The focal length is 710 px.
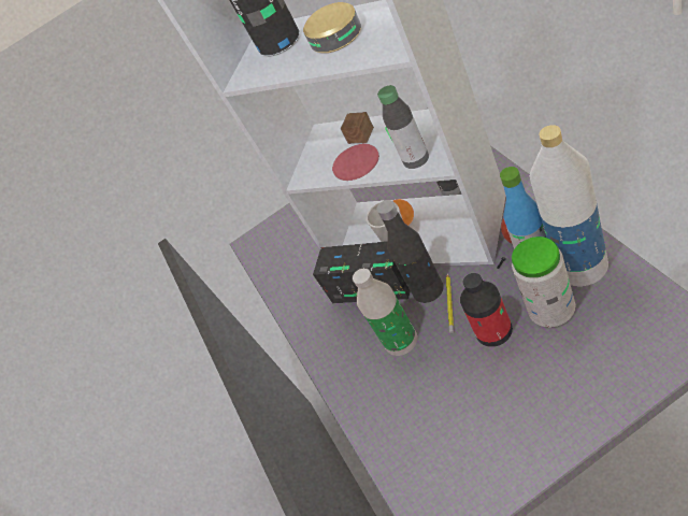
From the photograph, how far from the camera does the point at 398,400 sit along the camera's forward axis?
3.884 ft

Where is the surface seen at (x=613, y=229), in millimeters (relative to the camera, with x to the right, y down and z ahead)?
(786, -83, 2038)

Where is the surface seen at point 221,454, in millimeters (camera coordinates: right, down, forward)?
(-356, 573, 2086)

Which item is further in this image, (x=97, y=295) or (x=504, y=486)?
(x=97, y=295)

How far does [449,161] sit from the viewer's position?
1.106m

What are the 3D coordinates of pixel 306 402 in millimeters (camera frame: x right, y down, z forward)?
(-103, 405, 1991)

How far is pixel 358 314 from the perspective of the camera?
4.387 feet

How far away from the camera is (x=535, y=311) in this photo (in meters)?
1.128

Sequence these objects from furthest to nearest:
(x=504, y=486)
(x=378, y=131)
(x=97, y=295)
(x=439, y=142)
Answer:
(x=97, y=295)
(x=378, y=131)
(x=439, y=142)
(x=504, y=486)

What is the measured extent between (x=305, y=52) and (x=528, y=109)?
1.598 metres

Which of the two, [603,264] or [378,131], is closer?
[603,264]

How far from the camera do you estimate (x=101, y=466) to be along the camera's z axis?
2.241 meters

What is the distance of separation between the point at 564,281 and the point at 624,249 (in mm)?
180

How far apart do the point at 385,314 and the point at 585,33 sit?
196.1 centimetres

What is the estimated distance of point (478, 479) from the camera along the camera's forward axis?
1043 mm

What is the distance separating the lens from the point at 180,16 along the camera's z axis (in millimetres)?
1035

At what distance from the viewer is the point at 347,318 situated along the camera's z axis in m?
1.341

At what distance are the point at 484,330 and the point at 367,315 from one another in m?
0.192

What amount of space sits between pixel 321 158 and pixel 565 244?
46.1cm

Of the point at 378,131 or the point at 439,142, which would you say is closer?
the point at 439,142

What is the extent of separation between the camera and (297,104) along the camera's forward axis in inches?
51.93

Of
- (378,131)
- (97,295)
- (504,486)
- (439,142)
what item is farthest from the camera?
(97,295)

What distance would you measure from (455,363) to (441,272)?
20.4cm
